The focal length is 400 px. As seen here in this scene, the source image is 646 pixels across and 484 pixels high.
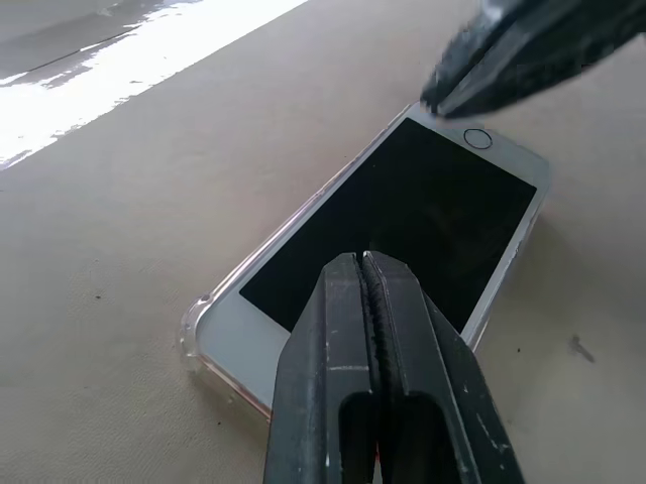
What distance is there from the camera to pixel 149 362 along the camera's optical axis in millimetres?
92

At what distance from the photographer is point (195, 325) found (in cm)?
9.3

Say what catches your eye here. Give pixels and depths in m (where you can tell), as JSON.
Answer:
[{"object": "white smartphone", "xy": [404, 217], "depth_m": 0.128}, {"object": "clear plastic phone case", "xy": [193, 329]}]

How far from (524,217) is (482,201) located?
0.053 feet

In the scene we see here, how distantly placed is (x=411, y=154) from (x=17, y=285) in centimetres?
12.3

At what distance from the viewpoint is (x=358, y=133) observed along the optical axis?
0.502 ft

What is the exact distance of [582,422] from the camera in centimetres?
10.2

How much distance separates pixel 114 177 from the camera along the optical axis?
4.73 inches

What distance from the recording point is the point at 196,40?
0.17 metres

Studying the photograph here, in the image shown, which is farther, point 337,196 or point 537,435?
point 337,196

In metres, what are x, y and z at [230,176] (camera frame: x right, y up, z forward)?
(-0.030, 0.021, 0.129)

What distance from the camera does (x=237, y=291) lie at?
9.9cm

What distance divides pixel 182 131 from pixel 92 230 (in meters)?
0.05

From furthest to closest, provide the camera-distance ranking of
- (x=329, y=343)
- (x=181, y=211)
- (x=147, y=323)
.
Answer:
1. (x=181, y=211)
2. (x=147, y=323)
3. (x=329, y=343)

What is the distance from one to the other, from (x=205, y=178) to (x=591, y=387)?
12.8 cm

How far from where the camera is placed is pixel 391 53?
0.19 meters

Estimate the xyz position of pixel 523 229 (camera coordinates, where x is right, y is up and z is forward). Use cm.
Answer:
(6.9, 0.5, 13.6)

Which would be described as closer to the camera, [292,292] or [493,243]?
[292,292]
